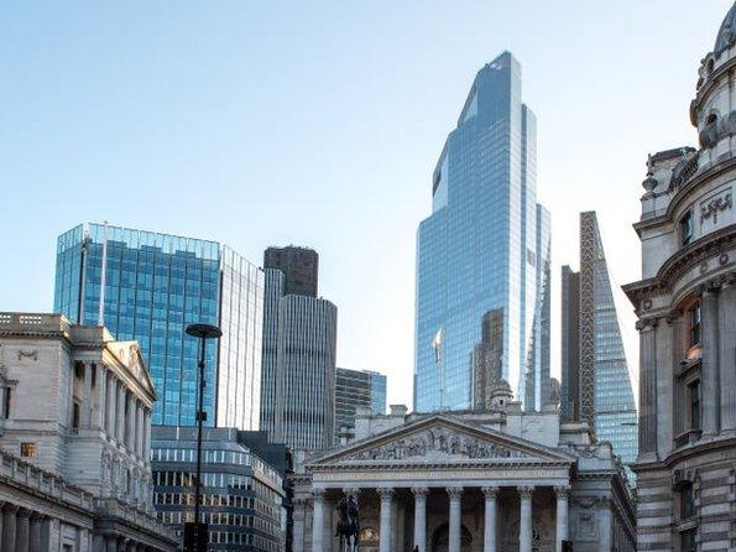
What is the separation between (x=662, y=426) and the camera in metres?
58.5

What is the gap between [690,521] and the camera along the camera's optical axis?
53.8 m

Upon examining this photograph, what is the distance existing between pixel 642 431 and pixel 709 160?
13.9 m

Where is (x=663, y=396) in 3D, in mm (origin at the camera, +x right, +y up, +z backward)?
(13978, -5702, -58656)

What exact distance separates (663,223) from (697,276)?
7.74 m

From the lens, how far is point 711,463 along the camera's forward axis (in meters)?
51.6

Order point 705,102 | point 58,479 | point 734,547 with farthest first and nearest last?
1. point 58,479
2. point 705,102
3. point 734,547

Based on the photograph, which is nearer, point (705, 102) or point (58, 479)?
point (705, 102)

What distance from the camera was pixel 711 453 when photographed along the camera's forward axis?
51.7 meters

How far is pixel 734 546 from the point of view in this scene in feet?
162

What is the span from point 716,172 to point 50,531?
1896 inches

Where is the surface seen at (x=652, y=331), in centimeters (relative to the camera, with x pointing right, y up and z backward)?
(1383, -267, -6038)

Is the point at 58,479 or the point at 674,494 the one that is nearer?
the point at 674,494

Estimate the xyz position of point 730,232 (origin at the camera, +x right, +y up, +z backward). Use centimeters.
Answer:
(1510, 183, -5170)

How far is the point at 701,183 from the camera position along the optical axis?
182 feet

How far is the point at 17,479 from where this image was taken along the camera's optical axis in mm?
71210

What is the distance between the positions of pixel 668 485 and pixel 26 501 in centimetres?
3778

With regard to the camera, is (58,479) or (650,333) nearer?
(650,333)

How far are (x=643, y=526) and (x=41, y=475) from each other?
37725mm

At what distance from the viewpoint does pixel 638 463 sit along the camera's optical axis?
58389 mm

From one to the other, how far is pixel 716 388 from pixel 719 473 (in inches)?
142

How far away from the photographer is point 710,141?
56459 millimetres

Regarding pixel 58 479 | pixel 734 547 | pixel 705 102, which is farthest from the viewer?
pixel 58 479
